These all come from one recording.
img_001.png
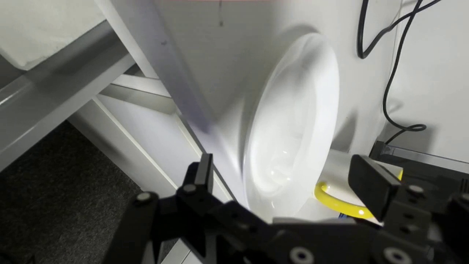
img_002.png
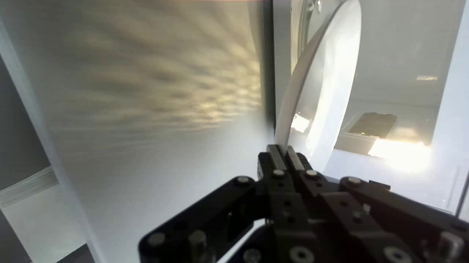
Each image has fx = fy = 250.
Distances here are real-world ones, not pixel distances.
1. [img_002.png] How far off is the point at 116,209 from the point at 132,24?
About 17.2 centimeters
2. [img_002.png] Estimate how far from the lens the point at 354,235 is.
About 7.8 centimeters
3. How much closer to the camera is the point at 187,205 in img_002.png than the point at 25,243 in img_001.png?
59.7 centimeters
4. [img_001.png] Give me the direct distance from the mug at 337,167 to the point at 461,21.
About 45.7 centimeters
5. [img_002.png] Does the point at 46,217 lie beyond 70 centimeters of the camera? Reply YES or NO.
NO
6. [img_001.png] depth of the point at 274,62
About 21.3 centimeters
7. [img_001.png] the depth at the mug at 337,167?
About 34.3 centimeters
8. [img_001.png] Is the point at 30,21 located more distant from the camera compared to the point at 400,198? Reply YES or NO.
YES
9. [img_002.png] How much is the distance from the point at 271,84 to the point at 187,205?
About 22.5 centimeters
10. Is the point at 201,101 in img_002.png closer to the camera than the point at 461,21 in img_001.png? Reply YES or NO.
YES
